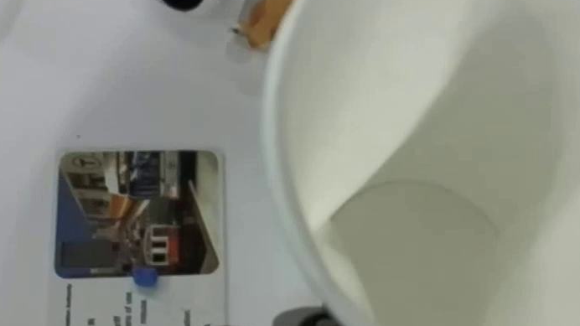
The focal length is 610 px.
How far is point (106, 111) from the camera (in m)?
0.197
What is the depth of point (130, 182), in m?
0.194
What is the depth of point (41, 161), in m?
0.192
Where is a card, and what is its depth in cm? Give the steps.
Location: (137, 274)
Edges: (50, 287), (225, 287)
Span in pixels = 225 - 50 = 175 px
Actual span ≈ 5.2 cm
Distance from the camera = focal length × actual span / span in pixels = 610 × 5.2 / 175 = 18.1 cm
